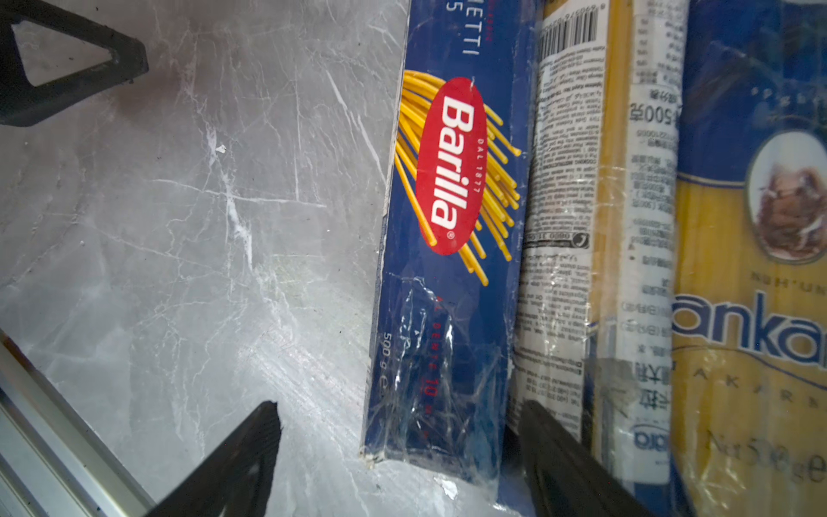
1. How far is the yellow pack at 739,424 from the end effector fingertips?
About 13.7 cm.
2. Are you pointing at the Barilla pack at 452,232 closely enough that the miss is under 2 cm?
No.
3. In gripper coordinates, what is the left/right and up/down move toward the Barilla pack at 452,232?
Right 2.4 cm, up 3.5 cm.
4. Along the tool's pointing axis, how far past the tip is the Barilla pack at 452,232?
6.0 cm.
